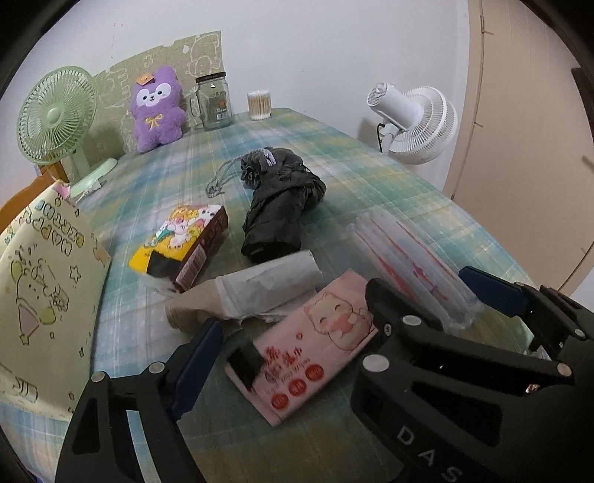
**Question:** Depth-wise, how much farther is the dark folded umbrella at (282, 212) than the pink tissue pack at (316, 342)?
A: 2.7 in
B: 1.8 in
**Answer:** B

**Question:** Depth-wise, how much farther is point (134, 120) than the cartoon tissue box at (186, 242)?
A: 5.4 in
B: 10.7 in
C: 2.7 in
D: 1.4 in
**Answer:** B

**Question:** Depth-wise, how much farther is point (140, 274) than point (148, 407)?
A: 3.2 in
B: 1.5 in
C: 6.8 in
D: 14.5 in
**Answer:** A

